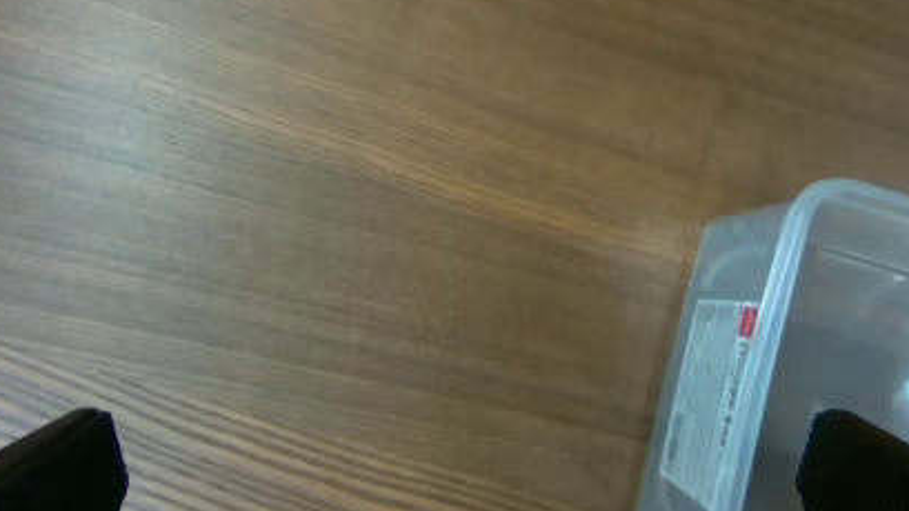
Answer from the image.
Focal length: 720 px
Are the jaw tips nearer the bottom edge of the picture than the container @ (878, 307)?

yes

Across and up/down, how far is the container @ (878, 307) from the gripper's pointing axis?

right 21.2 centimetres / down 14.4 centimetres

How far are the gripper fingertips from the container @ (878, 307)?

roughly 34.7 centimetres

